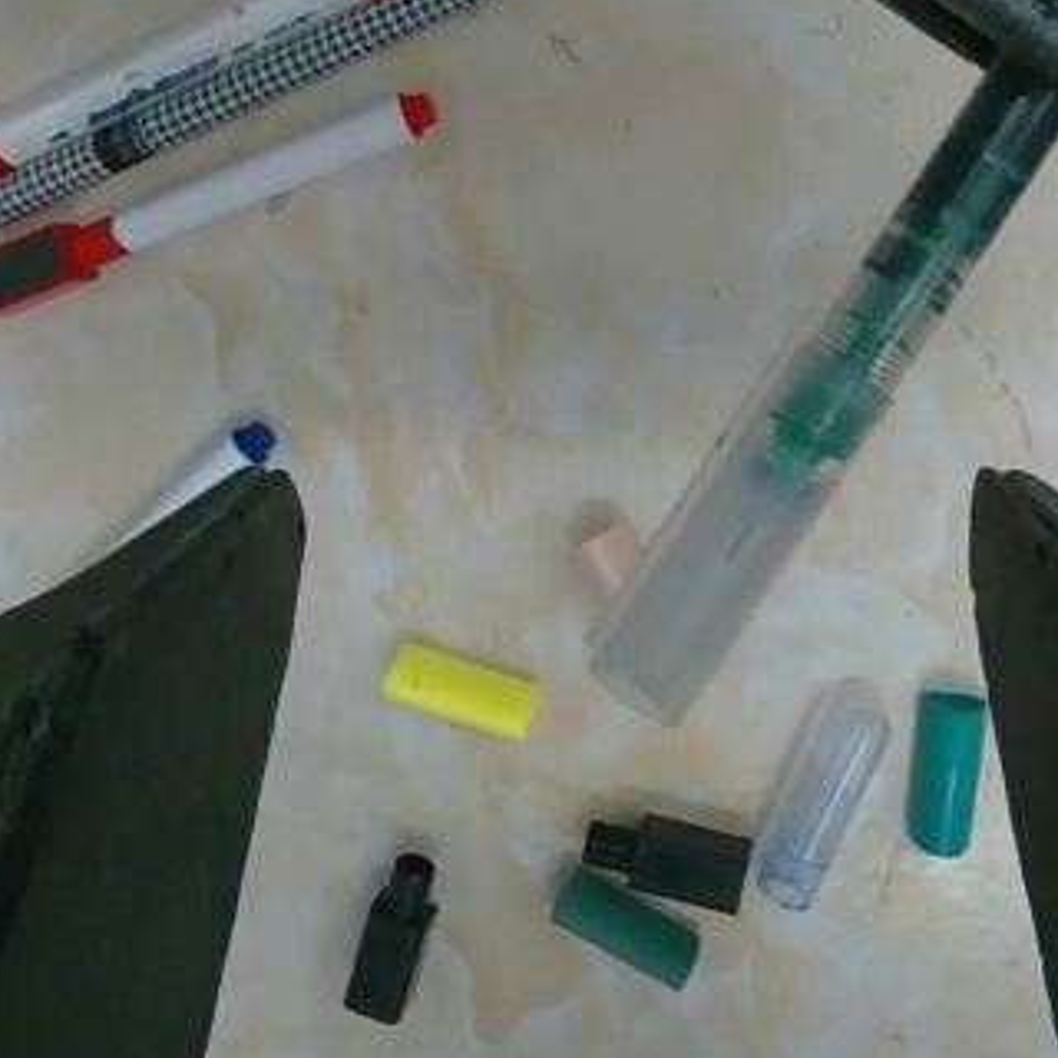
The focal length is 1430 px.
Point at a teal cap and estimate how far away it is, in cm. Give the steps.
Pixel: (953, 712)
Endpoints: (935, 853), (953, 692)
Apparent size = √((953 − 935)² + (853 − 692)²) = 162 px
True size ≈ 3.2 cm
Depth = focal length × true size / apparent size = 1430 × 3.2 / 162 = 28.2 cm
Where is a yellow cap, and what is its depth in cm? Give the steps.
Pixel: (447, 686)
Endpoints: (392, 668), (533, 715)
Apparent size = √((533 − 392)² + (715 − 668)²) = 149 px
True size ≈ 3.0 cm
Depth = focal length × true size / apparent size = 1430 × 3.0 / 149 = 28.8 cm
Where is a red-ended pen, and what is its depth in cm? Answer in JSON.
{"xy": [272, 14], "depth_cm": 28.7}
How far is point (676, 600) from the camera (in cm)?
14.4
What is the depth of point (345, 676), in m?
0.305
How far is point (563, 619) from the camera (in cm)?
29.7
